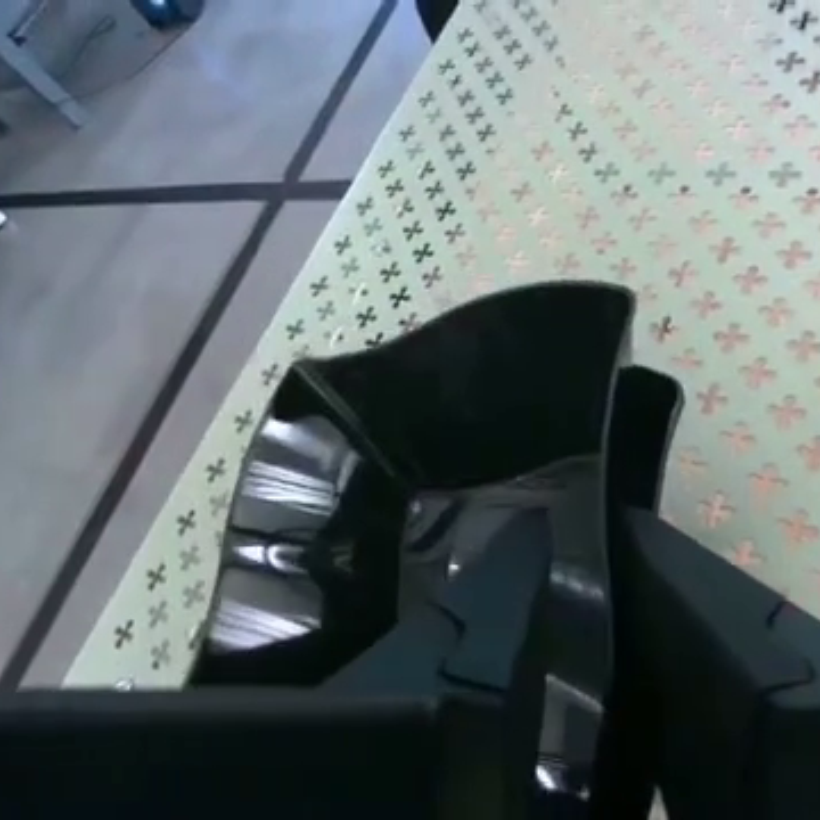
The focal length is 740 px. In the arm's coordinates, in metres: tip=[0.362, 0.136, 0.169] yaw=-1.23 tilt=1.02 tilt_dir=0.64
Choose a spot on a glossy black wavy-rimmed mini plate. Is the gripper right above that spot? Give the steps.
Glossy black wavy-rimmed mini plate: pixel (433, 445)
Where the gripper would land: (664, 628)
Offset right in the picture ≈ -0.034 m
Offset up in the picture ≈ 0.032 m
Picture right, in the arm's axes = (cos(yaw), sin(yaw)) = (cos(-1.23), sin(-1.23)) = (0.334, -0.942)
Picture up, in the arm's axes = (-sin(yaw), cos(yaw)) = (0.942, 0.334)
Move = offset right * picture right + offset up * picture up = -0.034 * (0.334, -0.942) + 0.032 * (0.942, 0.334) = (0.019, 0.043) m
New position = tip + move = (0.362, 0.136) + (0.019, 0.043) = (0.381, 0.179) m
Distance to move = sqrt(0.019^2 + 0.043^2) = 0.047 m
Lined up (within 0.02 m)? 0.047 >= 0.02, so no
